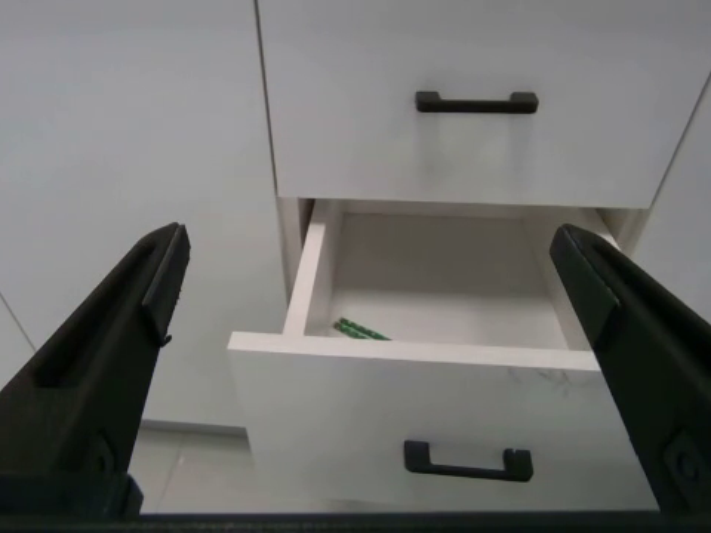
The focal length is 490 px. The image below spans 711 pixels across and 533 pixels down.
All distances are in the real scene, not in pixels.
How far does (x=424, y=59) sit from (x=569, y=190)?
0.193 m

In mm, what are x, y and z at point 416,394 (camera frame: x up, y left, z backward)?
(-97, -45, -364)

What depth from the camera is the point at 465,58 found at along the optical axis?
1.344 feet

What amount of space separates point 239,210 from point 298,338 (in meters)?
0.204

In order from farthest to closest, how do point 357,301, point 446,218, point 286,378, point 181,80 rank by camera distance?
point 446,218 → point 357,301 → point 181,80 → point 286,378

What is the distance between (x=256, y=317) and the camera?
59.9cm

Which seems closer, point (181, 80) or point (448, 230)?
point (181, 80)

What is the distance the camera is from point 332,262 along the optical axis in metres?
0.612

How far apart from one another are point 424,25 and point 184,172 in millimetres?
264

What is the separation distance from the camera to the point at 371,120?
44.5 cm

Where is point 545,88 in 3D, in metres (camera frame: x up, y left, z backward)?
(0.153, -0.162, -0.422)

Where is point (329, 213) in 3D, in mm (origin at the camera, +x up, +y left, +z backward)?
(58, 30, -544)

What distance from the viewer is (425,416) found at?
1.249 ft

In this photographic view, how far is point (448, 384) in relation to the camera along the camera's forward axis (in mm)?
355

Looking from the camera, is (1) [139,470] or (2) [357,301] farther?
(1) [139,470]

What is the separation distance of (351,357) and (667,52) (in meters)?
0.355

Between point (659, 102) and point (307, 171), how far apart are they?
31.8 cm

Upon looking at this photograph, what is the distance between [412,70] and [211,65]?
0.175m

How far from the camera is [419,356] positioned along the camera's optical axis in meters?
0.345

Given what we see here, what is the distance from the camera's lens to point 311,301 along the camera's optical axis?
46.1cm

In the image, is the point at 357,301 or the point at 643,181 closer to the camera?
the point at 643,181

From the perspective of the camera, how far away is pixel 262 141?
1.507 ft

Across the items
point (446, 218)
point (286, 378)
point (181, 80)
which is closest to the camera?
point (286, 378)
